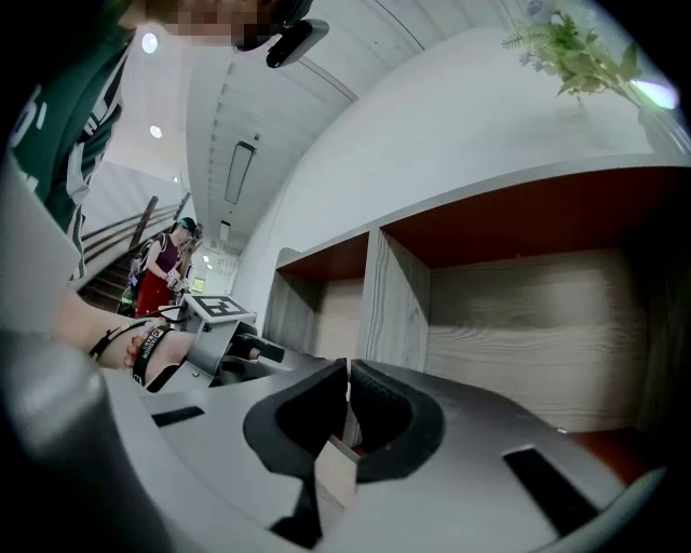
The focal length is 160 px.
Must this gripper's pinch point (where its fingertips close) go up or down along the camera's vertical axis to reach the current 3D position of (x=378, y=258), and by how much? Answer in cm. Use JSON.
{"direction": "up", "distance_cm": 7.0}

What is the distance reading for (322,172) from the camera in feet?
2.728

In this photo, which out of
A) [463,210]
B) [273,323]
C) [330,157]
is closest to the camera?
[463,210]

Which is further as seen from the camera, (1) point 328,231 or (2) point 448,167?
(1) point 328,231

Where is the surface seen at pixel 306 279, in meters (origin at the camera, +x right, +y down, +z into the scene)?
(-0.113, 0.006, 0.442)

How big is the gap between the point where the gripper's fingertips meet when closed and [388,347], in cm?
6.7

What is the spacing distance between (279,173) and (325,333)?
255.8 centimetres

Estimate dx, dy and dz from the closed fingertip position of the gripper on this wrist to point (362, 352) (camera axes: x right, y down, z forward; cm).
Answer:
(2.0, 1.1, 2.4)

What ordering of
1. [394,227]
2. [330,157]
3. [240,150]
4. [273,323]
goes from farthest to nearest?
[240,150], [330,157], [273,323], [394,227]

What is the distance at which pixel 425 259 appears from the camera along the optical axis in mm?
210

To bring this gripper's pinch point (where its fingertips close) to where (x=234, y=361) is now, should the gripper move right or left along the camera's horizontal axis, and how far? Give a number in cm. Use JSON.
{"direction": "left", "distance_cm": 9.4}

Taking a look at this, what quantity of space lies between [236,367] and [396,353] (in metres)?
0.158

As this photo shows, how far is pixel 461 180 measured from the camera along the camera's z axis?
23.1cm

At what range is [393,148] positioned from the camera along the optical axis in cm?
40.2

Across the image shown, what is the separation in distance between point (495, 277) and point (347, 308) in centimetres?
27.9

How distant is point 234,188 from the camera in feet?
6.178

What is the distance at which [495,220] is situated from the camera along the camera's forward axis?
0.346 feet

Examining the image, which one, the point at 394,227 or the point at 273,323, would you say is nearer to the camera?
the point at 394,227

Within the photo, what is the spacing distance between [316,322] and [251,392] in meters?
0.383

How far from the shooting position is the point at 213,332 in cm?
11.8

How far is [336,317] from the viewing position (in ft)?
1.242

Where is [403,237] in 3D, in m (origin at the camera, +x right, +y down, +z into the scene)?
(0.060, -0.042, 0.165)

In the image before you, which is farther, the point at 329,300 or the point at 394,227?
the point at 329,300

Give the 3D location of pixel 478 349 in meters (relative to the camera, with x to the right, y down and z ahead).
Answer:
(0.163, 0.089, 0.159)

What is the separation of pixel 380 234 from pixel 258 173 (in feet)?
9.228

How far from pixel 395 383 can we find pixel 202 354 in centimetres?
14.7

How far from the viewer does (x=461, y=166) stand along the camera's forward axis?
23.4cm
